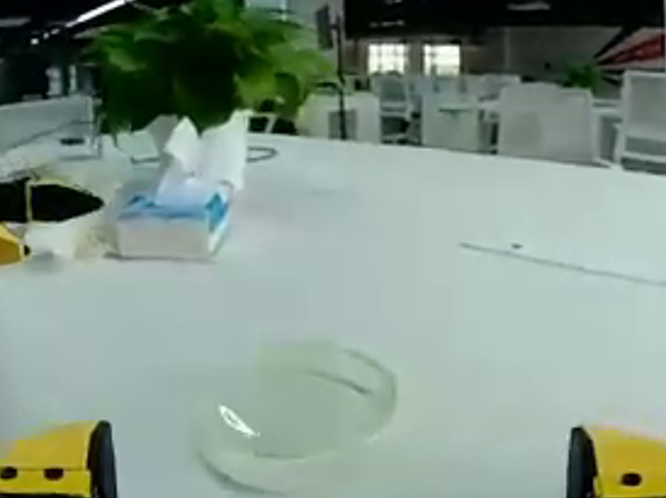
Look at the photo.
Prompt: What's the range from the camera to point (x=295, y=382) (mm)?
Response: approx. 298 mm

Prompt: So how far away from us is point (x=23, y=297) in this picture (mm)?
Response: approx. 402 mm

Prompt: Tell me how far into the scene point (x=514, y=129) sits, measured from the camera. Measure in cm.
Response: approx. 260.4 cm

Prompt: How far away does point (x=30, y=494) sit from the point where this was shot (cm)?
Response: approx. 7.3 cm

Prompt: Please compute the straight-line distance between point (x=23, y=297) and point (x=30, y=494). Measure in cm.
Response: approx. 39.8 cm

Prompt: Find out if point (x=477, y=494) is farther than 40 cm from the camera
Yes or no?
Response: no

